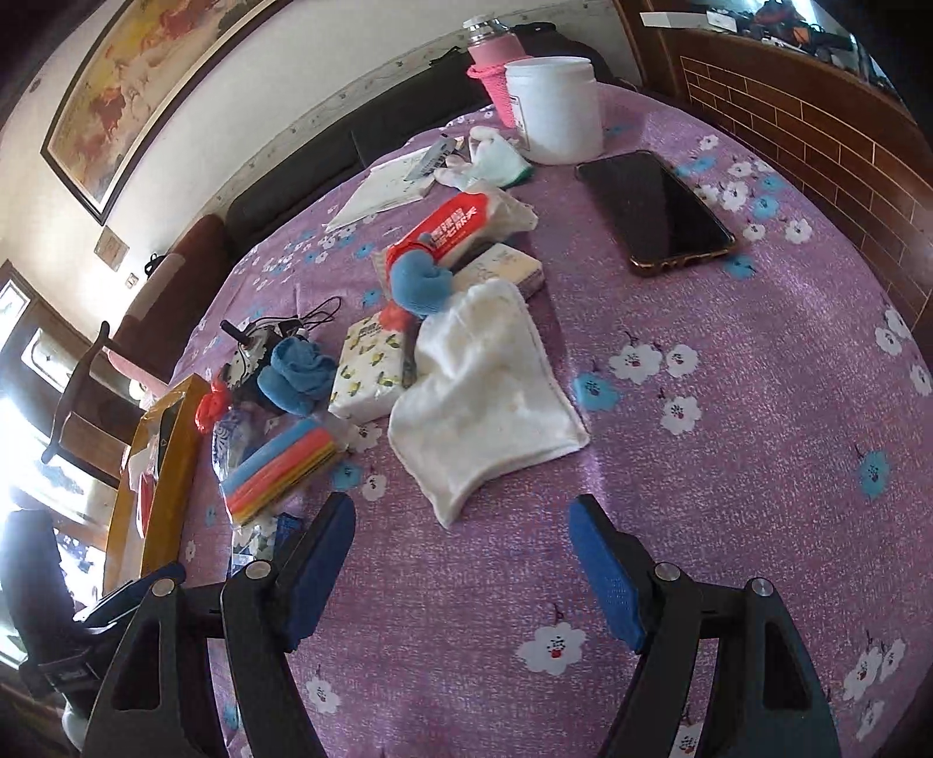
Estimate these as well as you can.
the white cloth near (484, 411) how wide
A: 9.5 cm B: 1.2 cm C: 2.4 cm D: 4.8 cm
A

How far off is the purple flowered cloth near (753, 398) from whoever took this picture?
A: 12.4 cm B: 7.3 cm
A

